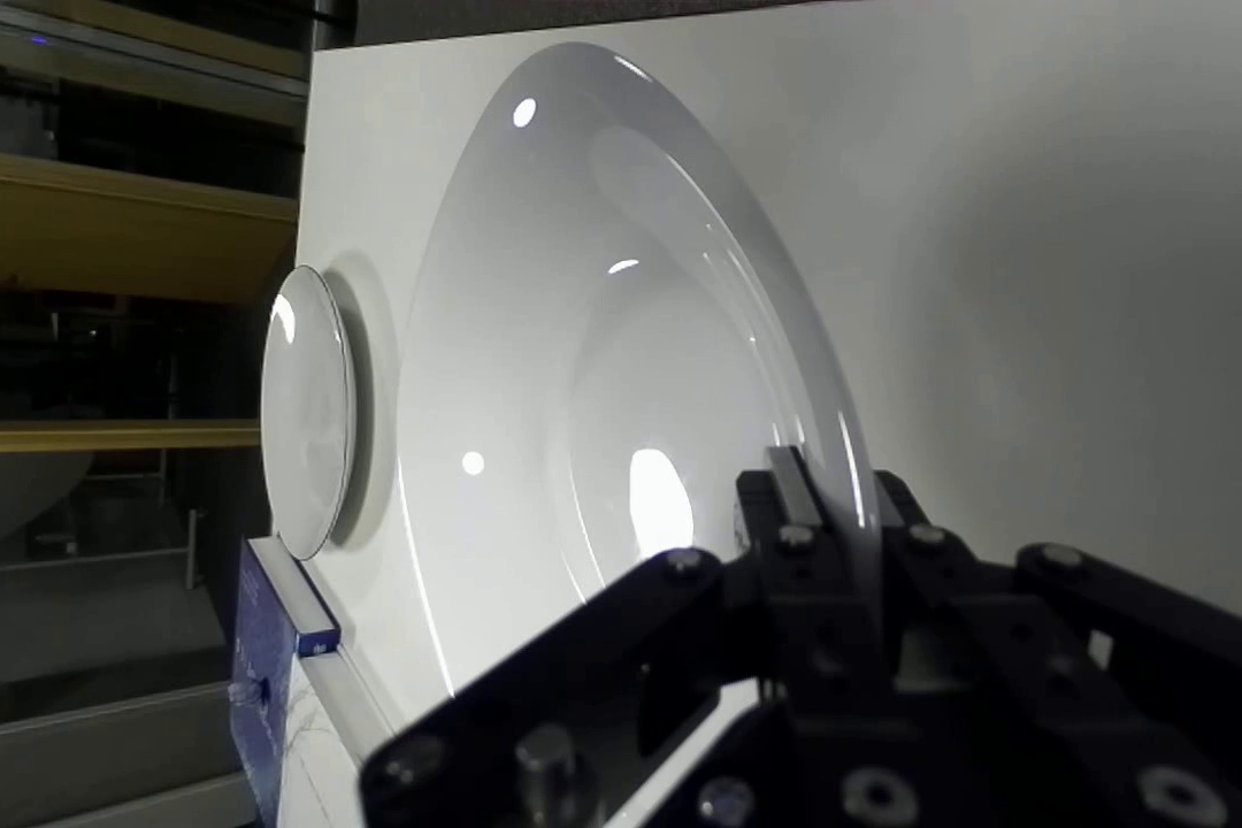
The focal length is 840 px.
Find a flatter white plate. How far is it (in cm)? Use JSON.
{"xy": [306, 404], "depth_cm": 69.5}
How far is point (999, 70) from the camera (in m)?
0.244
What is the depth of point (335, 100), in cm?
68.6
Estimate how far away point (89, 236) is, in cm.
248.1
